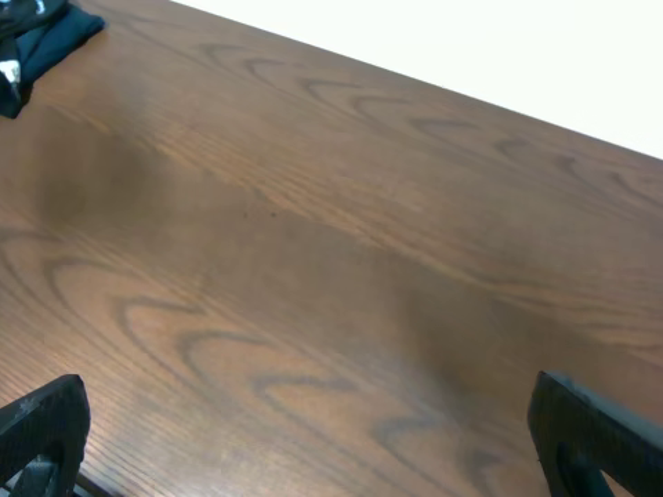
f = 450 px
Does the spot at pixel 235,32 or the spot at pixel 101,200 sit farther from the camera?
The spot at pixel 235,32.
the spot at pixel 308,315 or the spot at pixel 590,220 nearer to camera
The spot at pixel 308,315.
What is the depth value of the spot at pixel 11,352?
48.3 cm.
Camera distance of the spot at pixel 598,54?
63.6 cm.
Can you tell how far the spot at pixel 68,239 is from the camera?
56.5 cm.
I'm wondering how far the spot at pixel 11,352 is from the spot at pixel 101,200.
22.3 cm.
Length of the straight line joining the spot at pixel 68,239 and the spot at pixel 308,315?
33.2 cm.
